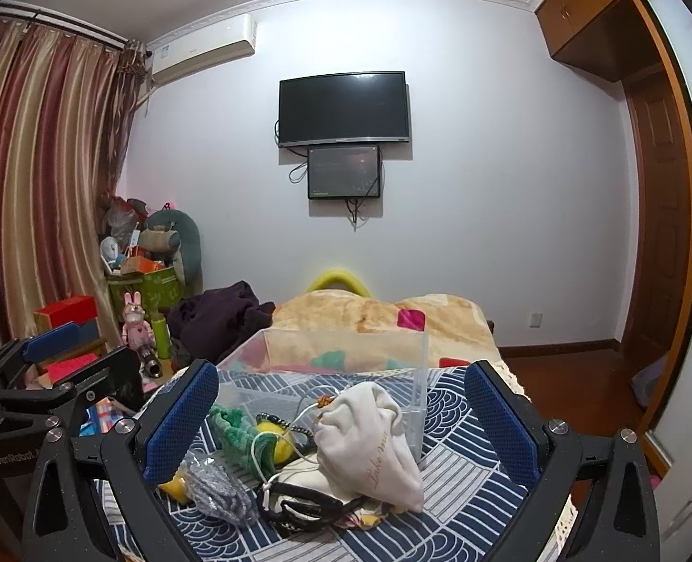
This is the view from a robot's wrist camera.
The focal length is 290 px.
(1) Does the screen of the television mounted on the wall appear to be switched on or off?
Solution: Switched off
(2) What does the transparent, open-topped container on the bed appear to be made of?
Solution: Clear plastic
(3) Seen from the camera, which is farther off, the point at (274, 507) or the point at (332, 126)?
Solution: point at (332, 126)
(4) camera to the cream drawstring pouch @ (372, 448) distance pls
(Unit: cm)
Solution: 19.2
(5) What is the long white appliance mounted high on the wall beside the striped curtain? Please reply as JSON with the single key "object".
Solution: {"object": "air conditioner"}
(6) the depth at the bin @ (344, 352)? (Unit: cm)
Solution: 41.9
